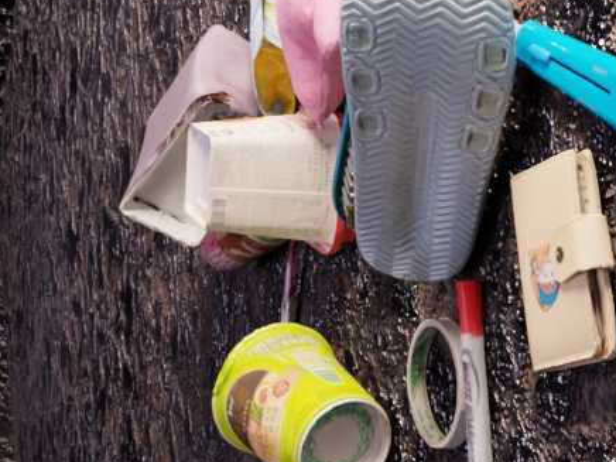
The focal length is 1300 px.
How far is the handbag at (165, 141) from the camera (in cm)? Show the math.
Edge pixels: (237, 33), (152, 228)
Physical size ≈ 19.8 cm
Apparent size = √((237 - 152)² + (228 - 33)²) = 213 px
Distance = focal length × physical size / apparent size = 1300 × 19.8 / 213 = 120.8 cm
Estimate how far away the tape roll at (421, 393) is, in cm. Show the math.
Edge pixels: (427, 319), (445, 449)
Physical size ≈ 8.8 cm
Apparent size = √((445 - 427)² + (449 - 319)²) = 131 px
Distance = focal length × physical size / apparent size = 1300 × 8.8 / 131 = 87.3 cm
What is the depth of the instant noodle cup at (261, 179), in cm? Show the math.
Edge pixels: (185, 176), (333, 176)
Physical size ≈ 11.9 cm
Apparent size = 333 - 185 = 148 px
Distance = focal length × physical size / apparent size = 1300 × 11.9 / 148 = 104.5 cm
